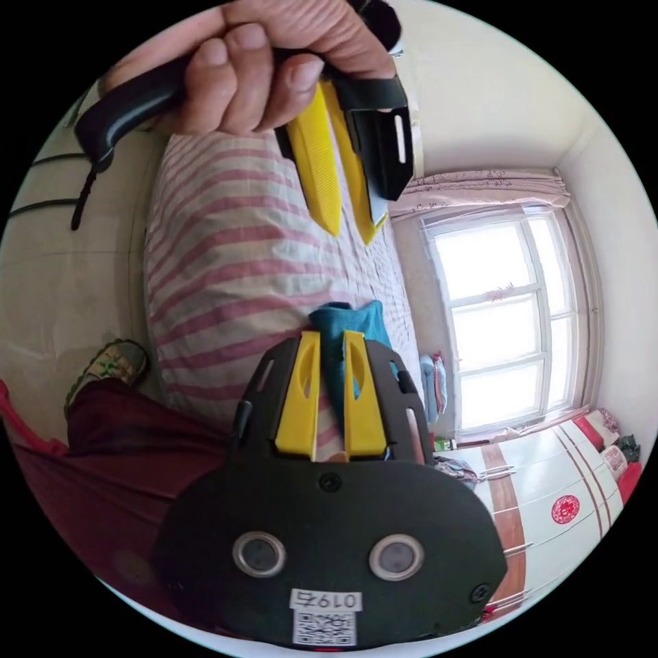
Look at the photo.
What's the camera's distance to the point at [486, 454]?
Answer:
I'd say 170.9 centimetres.
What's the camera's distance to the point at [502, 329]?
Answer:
I'd say 214.5 centimetres.
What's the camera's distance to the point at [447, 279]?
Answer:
I'd say 232.7 centimetres.
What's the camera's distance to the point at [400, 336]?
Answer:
I'd say 105.9 centimetres.
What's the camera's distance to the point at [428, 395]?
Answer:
I'd say 185.4 centimetres.
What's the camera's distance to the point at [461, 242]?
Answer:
I'd say 218.6 centimetres.
